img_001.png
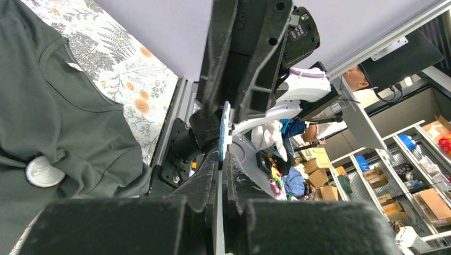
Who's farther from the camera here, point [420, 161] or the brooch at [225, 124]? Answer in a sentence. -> Point [420, 161] is further.
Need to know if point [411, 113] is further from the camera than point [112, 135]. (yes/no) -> Yes.
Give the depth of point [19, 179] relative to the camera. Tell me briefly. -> Roughly 0.274m from the viewpoint.
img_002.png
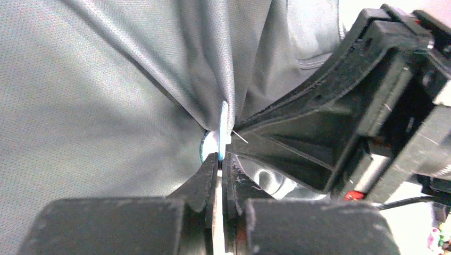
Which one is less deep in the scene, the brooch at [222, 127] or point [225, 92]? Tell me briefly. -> The brooch at [222, 127], it seems.
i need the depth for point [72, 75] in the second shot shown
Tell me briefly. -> 0.130m or so.
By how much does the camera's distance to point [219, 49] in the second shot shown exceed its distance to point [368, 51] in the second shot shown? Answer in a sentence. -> Point [219, 49] in the second shot shown is 0.051m farther back.
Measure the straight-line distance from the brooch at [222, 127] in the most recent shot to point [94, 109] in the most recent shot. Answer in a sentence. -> It comes to 0.078m.
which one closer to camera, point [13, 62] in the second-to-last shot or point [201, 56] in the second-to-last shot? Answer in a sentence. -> Pretty sure it's point [13, 62] in the second-to-last shot.
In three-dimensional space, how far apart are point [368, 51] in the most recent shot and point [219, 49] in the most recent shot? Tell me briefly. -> Close to 0.084m.
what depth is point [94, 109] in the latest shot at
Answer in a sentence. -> Point [94, 109] in the latest shot sits about 0.136m away.
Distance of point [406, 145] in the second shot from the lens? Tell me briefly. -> Approximately 0.097m.
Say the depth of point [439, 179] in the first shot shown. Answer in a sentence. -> It's 3.104m away.
